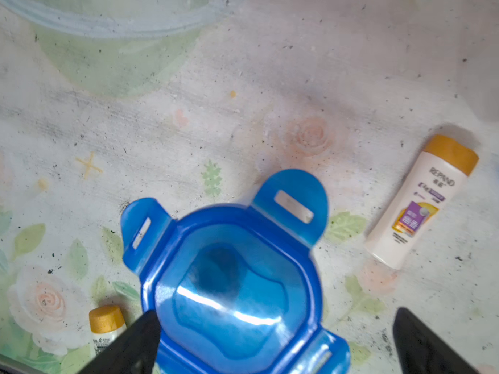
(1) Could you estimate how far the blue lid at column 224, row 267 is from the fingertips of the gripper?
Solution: About 3.0 centimetres
